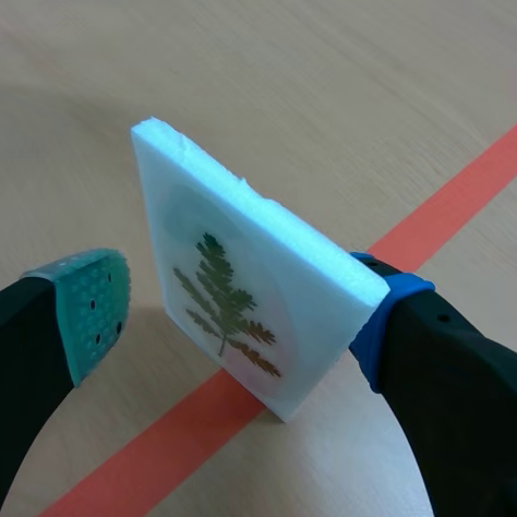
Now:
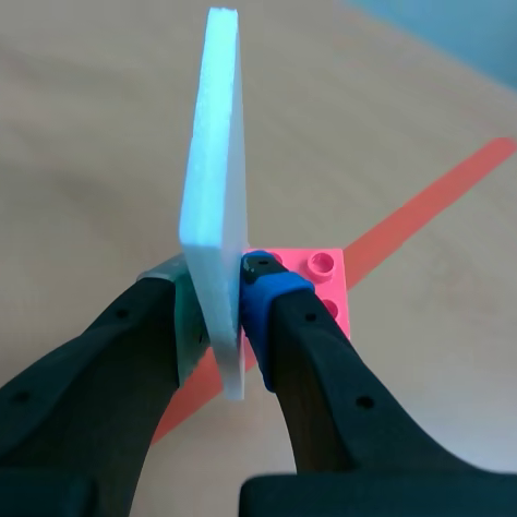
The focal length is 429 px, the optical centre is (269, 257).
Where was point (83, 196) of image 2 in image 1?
[107, 129]
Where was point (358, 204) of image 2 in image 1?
[448, 131]
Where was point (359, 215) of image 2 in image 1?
[451, 145]
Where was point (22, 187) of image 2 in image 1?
[32, 119]
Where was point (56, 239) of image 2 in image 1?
[78, 184]
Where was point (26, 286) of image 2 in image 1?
[46, 245]
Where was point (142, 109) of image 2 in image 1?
[171, 16]
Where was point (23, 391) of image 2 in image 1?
on the gripper
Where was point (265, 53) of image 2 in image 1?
out of view
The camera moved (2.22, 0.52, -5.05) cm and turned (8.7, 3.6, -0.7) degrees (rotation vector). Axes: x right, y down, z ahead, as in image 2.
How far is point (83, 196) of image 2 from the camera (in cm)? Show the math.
Match in image 1: (107, 129)
Lens distortion: small
Corrected for the turn = (107, 129) rotated by (-8.7, -3.6, 0.7) degrees = (83, 193)
Shift in y = 193 - 196 = -3 px, too small to triangulate
Depth by eye ≈ 26.0 cm
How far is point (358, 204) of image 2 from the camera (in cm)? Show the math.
Match in image 1: (448, 131)
Lens distortion: small
Corrected for the turn = (448, 131) rotated by (-8.7, -3.6, 0.7) degrees = (413, 203)
Shift in x = 413 - 358 = 55 px
Pixels from centre = 413 - 269 = 144 px
Depth = (focal length * move right - pixels from centre * move ahead) / shift = (429 * 2.22 - 144 * (-5.05)) / 55 = (952.38 - (-727.2)) / 55 = 1679.58 / 55 = 30.5 cm
